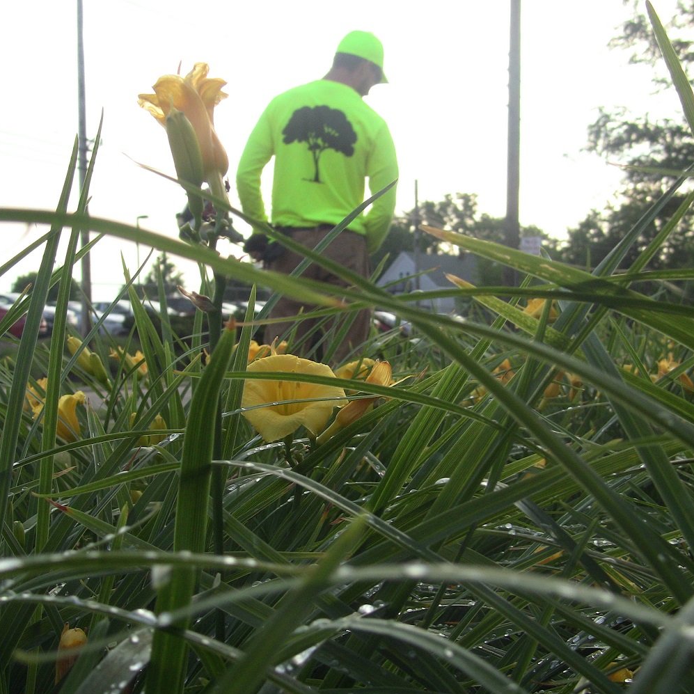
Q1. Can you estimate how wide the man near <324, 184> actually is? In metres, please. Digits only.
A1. 0.60

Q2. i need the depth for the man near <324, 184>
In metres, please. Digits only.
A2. 4.97

